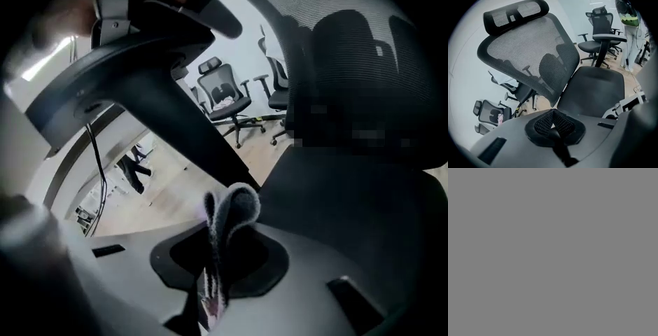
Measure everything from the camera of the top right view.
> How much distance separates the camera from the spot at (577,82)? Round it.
16 inches
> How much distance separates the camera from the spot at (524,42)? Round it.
6 inches
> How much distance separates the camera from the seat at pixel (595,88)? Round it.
11 inches
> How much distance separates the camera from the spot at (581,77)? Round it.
15 inches
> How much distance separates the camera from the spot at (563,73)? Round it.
12 inches
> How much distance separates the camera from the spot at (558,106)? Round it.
14 inches
